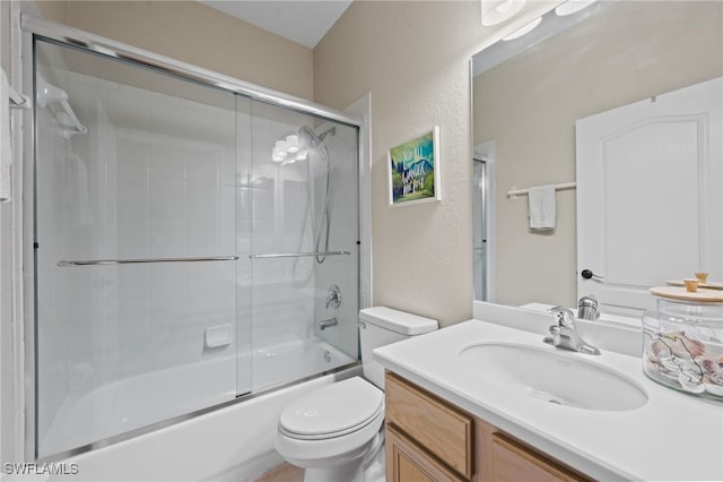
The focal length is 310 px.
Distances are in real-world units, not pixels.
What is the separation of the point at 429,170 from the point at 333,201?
0.82m

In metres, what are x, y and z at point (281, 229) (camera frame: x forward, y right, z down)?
(2.08, -0.54, -0.08)

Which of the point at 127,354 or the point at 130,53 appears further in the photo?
the point at 127,354

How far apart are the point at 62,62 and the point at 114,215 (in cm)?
75

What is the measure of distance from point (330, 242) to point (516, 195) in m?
1.23

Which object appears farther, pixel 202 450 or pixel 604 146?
pixel 202 450

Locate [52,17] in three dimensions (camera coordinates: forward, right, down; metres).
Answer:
(1.42, -1.43, -1.04)

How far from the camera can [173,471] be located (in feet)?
4.23

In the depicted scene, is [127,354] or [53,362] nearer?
[53,362]

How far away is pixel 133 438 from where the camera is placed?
1.25 meters

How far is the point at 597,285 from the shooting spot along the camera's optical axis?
92cm

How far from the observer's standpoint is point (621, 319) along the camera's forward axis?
0.87m

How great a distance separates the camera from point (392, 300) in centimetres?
168

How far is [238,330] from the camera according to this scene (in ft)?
6.35

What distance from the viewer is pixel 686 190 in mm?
745

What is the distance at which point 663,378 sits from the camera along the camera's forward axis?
0.66 m

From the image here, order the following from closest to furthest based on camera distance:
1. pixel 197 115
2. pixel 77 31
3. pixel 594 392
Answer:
pixel 594 392 < pixel 77 31 < pixel 197 115

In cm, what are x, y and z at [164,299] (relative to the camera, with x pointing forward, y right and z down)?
(186, -120, 35)

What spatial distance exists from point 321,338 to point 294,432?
0.97 metres

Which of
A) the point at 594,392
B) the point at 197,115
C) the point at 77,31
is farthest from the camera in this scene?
the point at 197,115

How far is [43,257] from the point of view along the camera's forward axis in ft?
3.97

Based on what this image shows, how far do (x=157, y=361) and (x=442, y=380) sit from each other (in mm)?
1835

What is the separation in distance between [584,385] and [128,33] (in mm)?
2679
